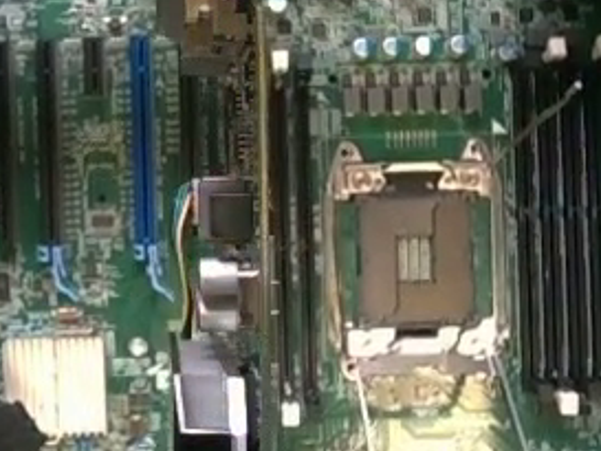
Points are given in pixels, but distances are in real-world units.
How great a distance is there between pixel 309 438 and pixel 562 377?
11.0 centimetres

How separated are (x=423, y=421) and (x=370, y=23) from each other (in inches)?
6.86

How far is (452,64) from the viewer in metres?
0.389

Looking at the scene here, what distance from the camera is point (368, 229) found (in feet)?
1.270

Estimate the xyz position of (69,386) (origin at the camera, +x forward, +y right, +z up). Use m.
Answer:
(0.371, -0.100, -0.070)

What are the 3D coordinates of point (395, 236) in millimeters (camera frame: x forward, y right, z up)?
(389, 39, -4)

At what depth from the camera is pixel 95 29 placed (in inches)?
14.55

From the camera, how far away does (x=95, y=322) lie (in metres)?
0.375

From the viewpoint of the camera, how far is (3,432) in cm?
32.4

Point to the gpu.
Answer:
(208, 258)

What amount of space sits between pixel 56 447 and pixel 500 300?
204mm

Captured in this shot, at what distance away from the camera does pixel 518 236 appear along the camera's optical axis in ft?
1.300

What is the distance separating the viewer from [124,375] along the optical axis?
0.378 m

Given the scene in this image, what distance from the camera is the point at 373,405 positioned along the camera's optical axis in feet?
1.286

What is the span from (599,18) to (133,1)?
203 millimetres
